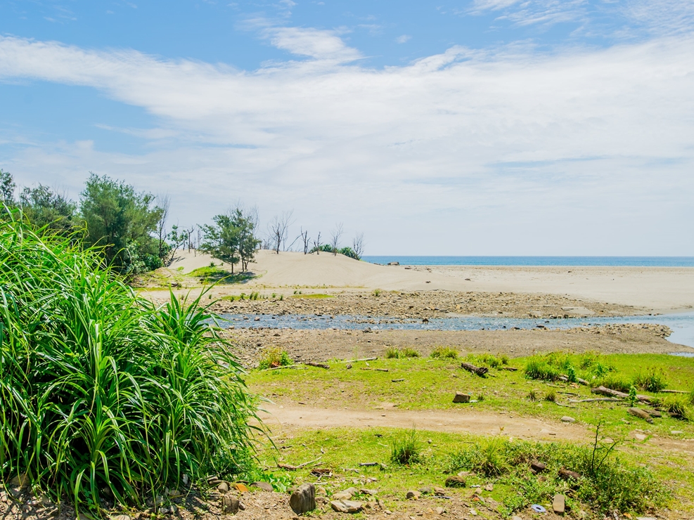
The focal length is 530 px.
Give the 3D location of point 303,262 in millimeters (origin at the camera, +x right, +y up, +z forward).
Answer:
(-5200, -312, 63241)

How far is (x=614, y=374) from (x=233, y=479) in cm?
1064

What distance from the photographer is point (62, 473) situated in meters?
4.02

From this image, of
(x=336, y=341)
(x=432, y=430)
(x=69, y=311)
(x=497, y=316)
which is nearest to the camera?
(x=69, y=311)

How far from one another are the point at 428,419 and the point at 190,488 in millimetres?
5138

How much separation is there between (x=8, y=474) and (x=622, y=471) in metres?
6.01

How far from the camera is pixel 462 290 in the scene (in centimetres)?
5035

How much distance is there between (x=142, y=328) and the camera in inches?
190

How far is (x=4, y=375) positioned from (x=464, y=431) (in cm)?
627

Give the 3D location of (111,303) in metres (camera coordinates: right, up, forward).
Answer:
(-2.33, -0.44, 5.20)

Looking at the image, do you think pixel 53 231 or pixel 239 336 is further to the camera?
pixel 239 336

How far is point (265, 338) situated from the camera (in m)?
20.8

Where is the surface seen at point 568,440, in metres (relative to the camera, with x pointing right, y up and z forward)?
(3.12, -2.56, 7.72)

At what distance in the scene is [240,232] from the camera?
5483 cm

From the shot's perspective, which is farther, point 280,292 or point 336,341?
point 280,292

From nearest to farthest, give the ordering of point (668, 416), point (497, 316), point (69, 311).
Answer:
point (69, 311) → point (668, 416) → point (497, 316)

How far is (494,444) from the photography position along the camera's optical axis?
6.51 meters

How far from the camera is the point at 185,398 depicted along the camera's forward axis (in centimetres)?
467

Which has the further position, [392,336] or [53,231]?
[392,336]

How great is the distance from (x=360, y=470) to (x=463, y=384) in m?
5.75

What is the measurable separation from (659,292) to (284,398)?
1964 inches

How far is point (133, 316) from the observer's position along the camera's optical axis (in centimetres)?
493

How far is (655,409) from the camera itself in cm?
1009
